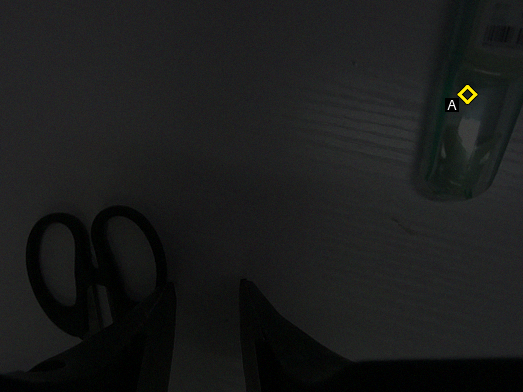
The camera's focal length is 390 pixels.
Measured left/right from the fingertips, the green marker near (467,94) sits 8 cm to the right.
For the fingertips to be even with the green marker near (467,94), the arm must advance 3 cm.
